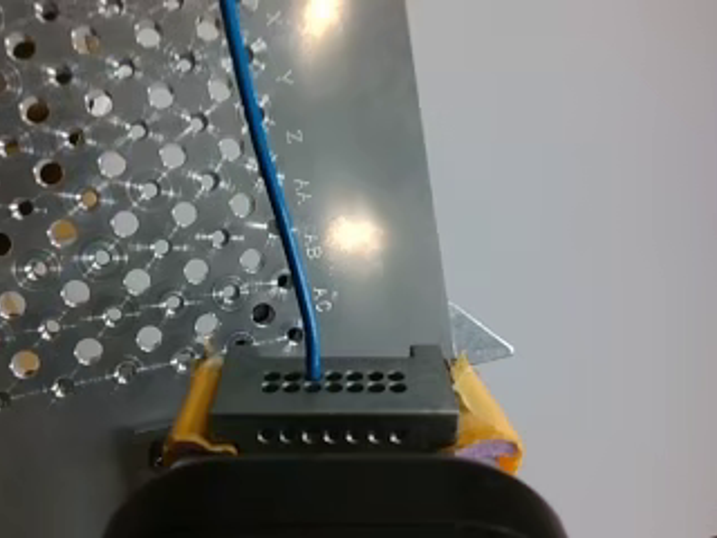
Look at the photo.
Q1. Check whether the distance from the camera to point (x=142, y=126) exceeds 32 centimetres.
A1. no

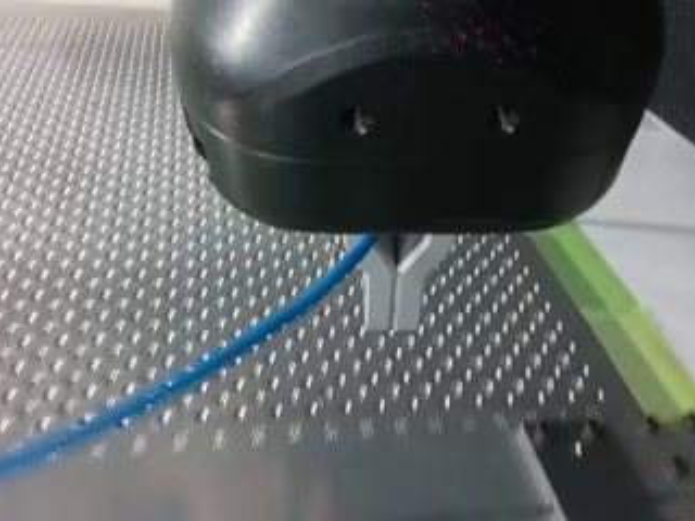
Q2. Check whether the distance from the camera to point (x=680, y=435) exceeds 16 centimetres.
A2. yes

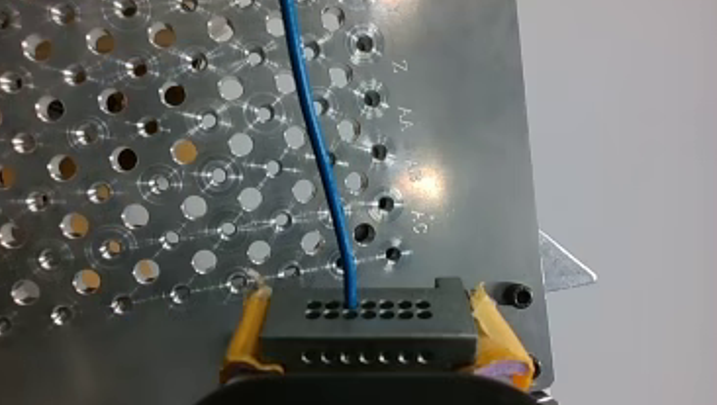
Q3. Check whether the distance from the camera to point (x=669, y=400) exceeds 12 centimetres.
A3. yes

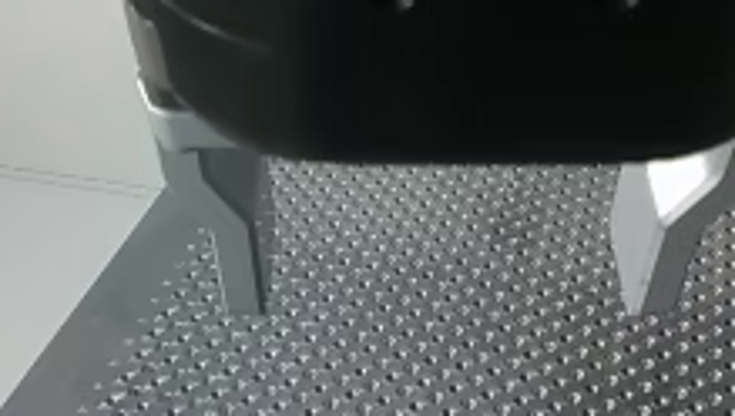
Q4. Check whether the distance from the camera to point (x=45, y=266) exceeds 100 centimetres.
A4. yes

